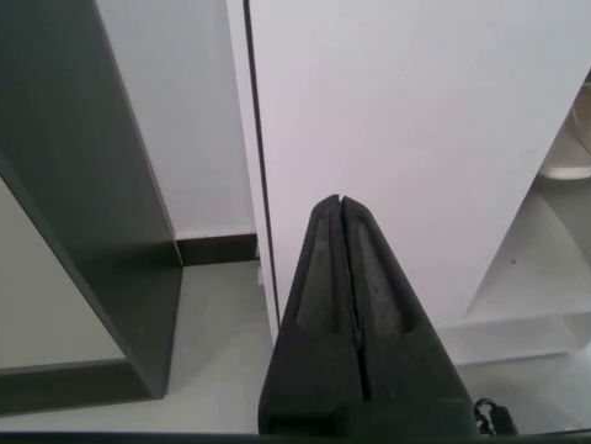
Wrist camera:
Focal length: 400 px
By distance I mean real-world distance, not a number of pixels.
Measured point to point, the spot at (158, 359) and the spot at (552, 255) are 60 centimetres apart.
The estimated depth of the spot at (73, 249) from the camera is 37 centimetres.
As the crow flies, the spot at (105, 132) to the spot at (520, 361) is 68 centimetres.
From the lens, the spot at (105, 132) is about 46 centimetres away.
Measured in 3D, the distance from the spot at (441, 250) to the spot at (73, 249) is 35 centimetres.
